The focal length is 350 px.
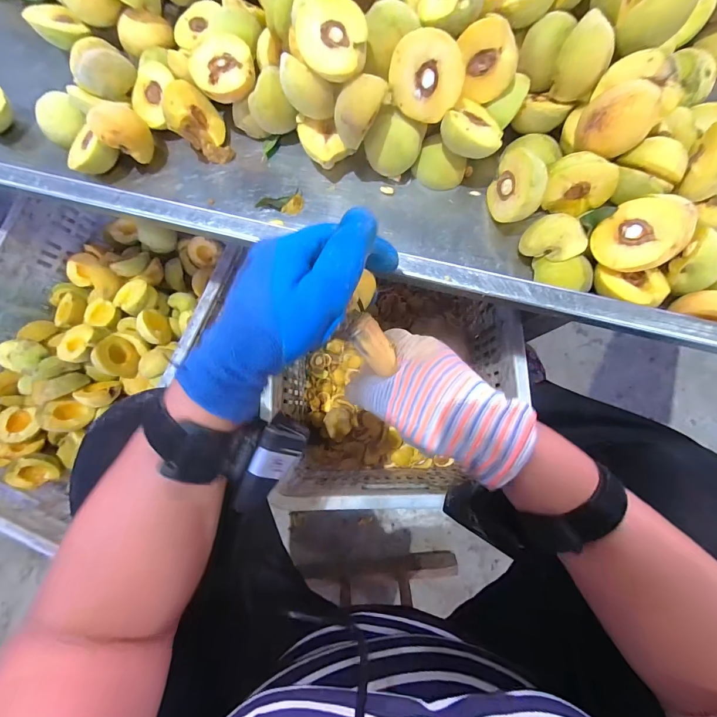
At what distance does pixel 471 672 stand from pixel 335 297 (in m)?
0.28

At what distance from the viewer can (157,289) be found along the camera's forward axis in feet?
2.02

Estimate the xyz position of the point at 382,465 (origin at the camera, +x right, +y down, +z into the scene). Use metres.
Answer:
(0.045, 0.198, 0.640)

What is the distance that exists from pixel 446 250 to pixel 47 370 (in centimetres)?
58.3

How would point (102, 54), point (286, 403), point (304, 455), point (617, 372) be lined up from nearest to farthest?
point (102, 54), point (286, 403), point (304, 455), point (617, 372)

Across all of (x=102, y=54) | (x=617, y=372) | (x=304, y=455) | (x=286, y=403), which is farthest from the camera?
(x=617, y=372)

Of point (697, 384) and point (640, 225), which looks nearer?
point (640, 225)

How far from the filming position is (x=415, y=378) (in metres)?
0.23

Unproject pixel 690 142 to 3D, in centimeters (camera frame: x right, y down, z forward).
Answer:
(31.0, -20.2, 32.3)

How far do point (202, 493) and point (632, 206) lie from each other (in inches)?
16.08

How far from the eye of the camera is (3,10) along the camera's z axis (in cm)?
46.0

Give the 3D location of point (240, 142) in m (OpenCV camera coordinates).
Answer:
(-0.134, -0.245, 0.393)

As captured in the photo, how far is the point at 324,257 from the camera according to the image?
0.20 m

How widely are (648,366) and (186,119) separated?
88.3cm

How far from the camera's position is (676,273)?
30.2 cm

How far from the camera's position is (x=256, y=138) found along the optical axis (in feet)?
1.28

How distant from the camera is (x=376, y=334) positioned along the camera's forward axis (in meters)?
0.24

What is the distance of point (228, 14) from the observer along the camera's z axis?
362 millimetres

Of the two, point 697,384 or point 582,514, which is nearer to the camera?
point 582,514

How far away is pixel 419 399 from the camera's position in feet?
0.73

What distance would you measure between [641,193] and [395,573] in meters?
0.71

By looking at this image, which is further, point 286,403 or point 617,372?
point 617,372

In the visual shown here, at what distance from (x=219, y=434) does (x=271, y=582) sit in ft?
0.61
